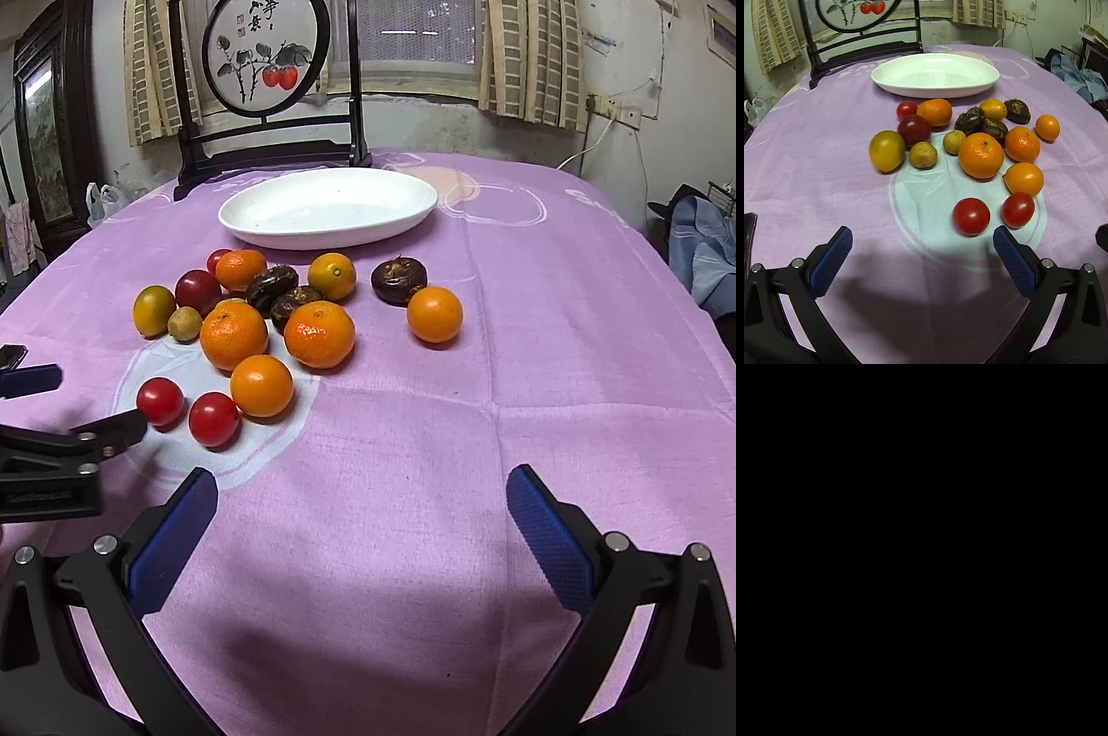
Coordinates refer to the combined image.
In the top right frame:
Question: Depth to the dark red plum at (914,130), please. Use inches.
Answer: About 6.9 in.

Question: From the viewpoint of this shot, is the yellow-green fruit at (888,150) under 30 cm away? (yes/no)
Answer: Yes.

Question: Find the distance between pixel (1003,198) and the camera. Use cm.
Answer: About 15.5 cm.

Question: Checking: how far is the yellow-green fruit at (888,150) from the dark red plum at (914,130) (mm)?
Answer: About 38 mm.

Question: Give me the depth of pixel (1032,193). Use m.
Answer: About 0.136 m.

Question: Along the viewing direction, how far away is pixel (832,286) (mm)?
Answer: About 110 mm.

